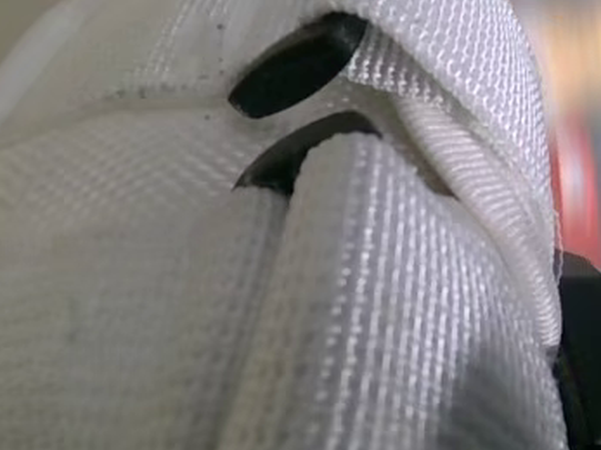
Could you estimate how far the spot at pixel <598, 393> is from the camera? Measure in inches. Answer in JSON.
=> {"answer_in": 2.6}
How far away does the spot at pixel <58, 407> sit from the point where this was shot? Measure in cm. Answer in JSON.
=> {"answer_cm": 7.8}
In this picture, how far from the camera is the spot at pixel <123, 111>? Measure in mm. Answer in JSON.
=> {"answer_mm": 80}
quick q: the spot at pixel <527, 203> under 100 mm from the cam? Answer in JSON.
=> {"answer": true}
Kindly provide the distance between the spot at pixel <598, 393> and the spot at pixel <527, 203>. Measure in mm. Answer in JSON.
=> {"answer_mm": 21}
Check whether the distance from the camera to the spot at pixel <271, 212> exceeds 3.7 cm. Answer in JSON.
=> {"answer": true}
